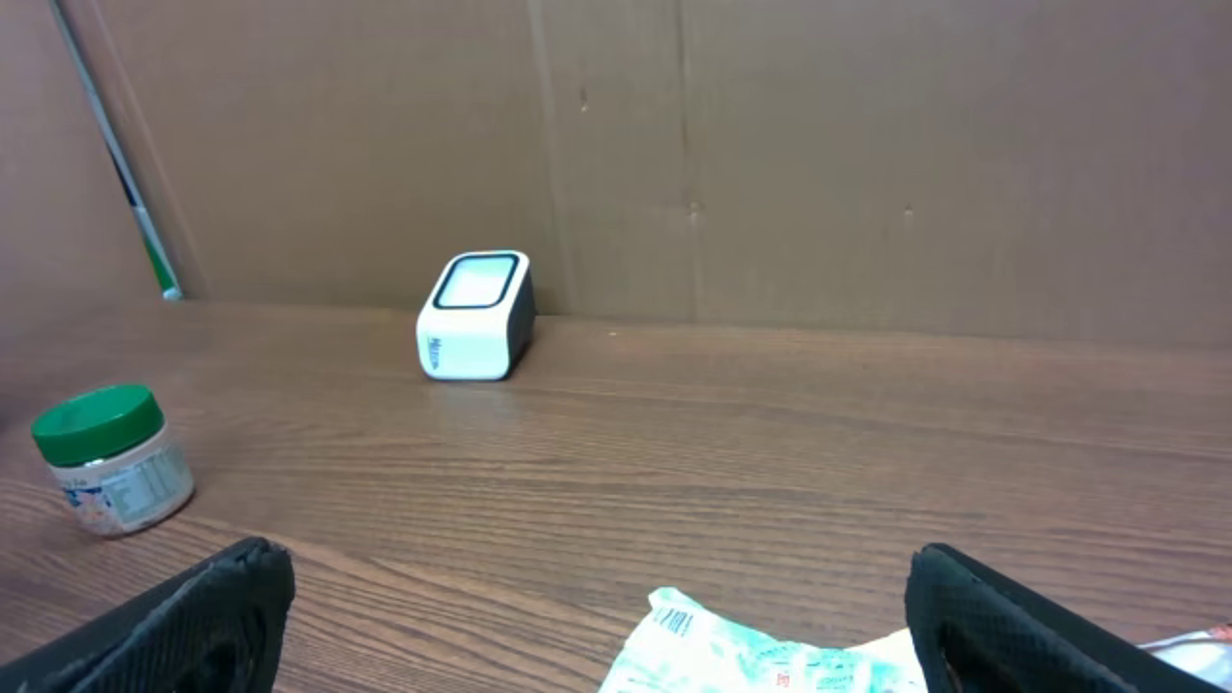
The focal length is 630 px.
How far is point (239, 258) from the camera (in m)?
0.879
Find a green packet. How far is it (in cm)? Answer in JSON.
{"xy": [690, 653], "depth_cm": 26.9}
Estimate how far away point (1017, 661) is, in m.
0.071
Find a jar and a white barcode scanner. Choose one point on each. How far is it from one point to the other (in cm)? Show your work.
Jar: pixel (104, 441), depth ≈ 39.4 cm
White barcode scanner: pixel (476, 316), depth ≈ 56.2 cm
Gap across the image ≈ 21.9 cm
Depth gap = 56.2 − 39.4 = 16.8 cm
Distance = √(gap across the image² + depth gap²) = √(21.9² + 16.8²) = 27.6 cm
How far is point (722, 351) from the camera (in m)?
0.589
